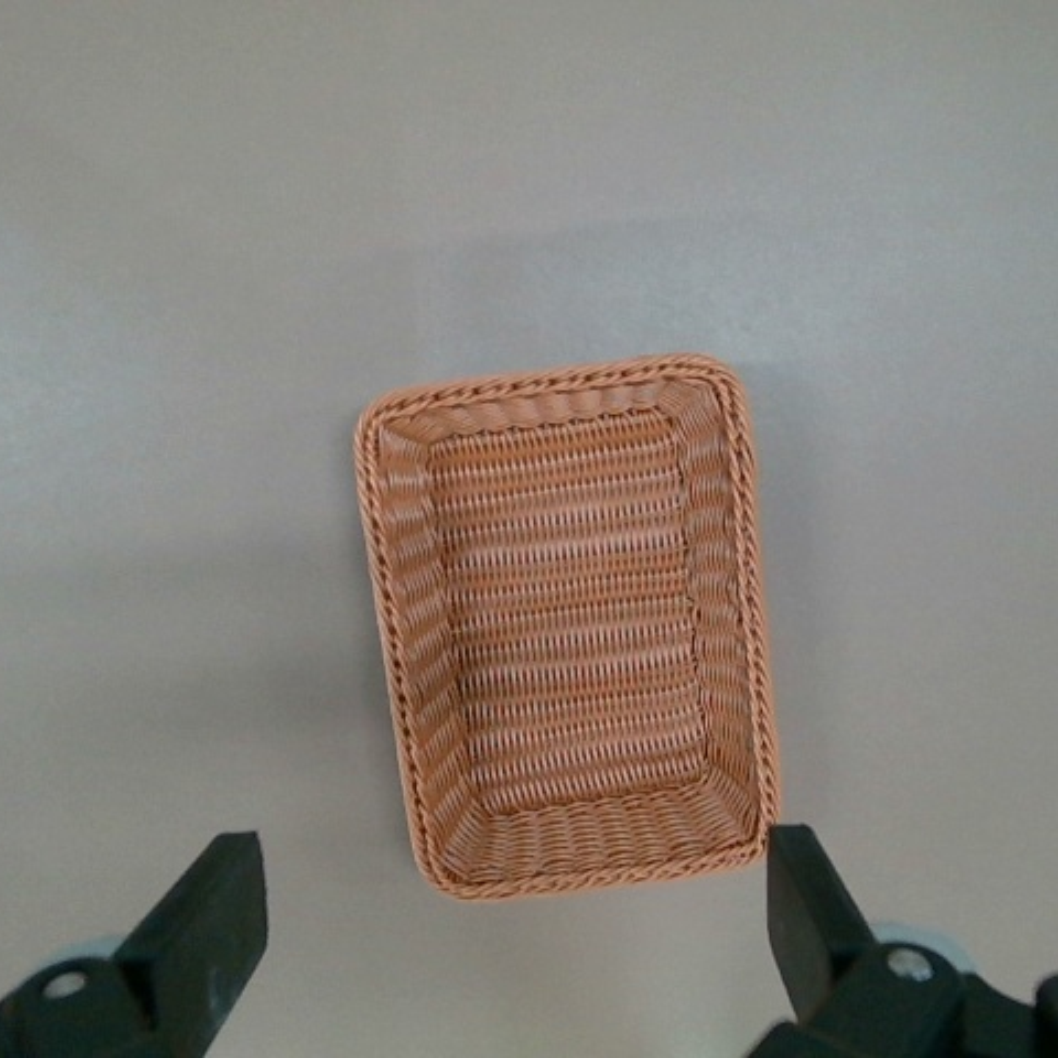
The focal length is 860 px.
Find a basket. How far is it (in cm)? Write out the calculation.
Position in the image: (560, 530)
Edge pixels: (543, 372), (608, 884)
Size in pixels = √((608 - 543)² + (884 - 372)²) = 516 px
True size ≈ 33.8 cm
Depth = focal length × true size / size in pixels = 860 × 33.8 / 516 = 56.3 cm
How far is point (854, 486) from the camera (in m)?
0.588
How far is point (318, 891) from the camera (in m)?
0.625
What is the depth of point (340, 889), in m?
0.625
